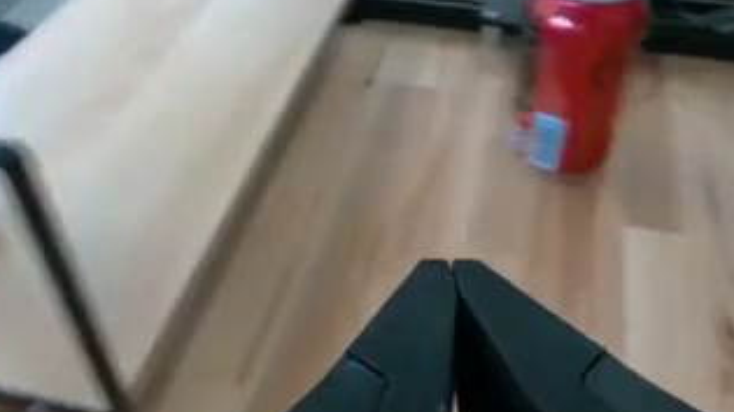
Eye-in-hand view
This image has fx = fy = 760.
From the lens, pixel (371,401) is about 66 millimeters away.
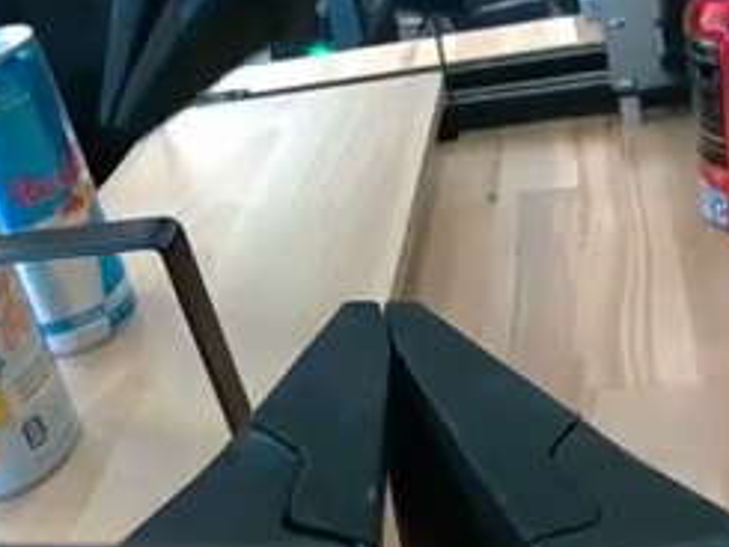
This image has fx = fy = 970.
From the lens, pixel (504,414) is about 79 millimeters away.
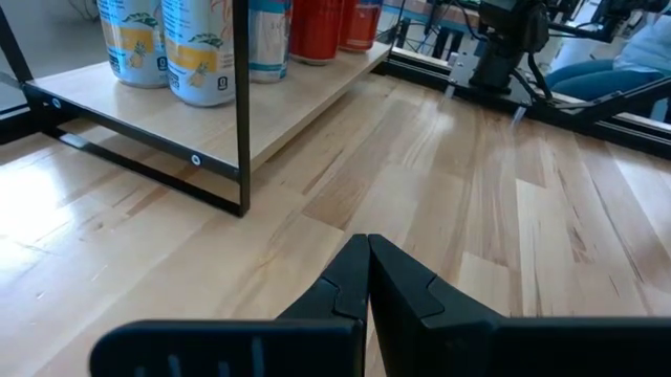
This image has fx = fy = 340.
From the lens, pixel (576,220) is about 319 millimeters away.
